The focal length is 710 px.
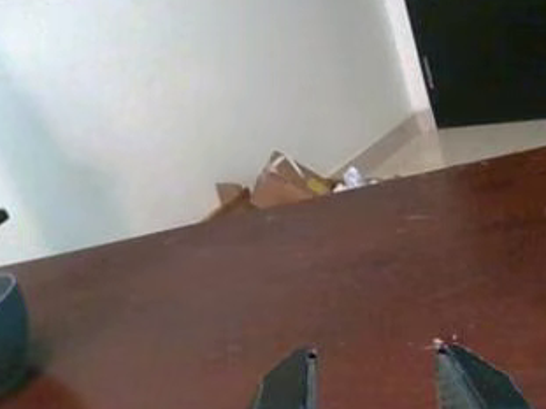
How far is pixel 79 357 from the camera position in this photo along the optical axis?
51.0 centimetres

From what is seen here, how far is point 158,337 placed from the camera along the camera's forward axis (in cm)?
49.6

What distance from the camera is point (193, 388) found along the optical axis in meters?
0.41

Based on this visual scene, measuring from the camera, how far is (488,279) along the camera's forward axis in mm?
409

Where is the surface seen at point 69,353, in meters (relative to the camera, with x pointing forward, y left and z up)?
(0.523, 0.151, -0.111)

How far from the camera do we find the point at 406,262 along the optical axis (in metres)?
0.47

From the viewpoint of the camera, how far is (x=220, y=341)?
0.46m

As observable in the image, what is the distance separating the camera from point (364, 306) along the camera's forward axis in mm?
433

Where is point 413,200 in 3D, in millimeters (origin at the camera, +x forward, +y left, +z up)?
(557, -110, 3)

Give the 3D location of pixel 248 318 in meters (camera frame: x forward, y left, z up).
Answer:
(0.475, 0.017, -0.077)

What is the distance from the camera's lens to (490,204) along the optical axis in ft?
1.64

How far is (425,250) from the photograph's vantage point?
47.5 centimetres
